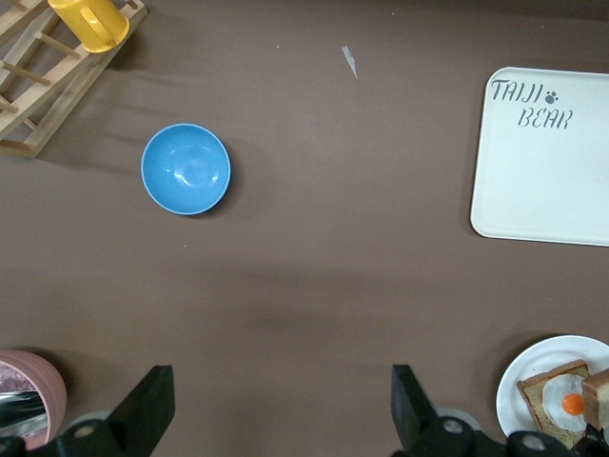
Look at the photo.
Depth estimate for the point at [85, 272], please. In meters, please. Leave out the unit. 0.620
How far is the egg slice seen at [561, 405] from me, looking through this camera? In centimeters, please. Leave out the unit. 58.4
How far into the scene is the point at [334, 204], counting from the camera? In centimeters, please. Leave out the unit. 59.9
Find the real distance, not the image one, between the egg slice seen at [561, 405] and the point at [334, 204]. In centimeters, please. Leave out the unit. 48.5
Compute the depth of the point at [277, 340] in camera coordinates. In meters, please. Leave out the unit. 0.623
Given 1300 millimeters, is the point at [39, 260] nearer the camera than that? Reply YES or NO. YES
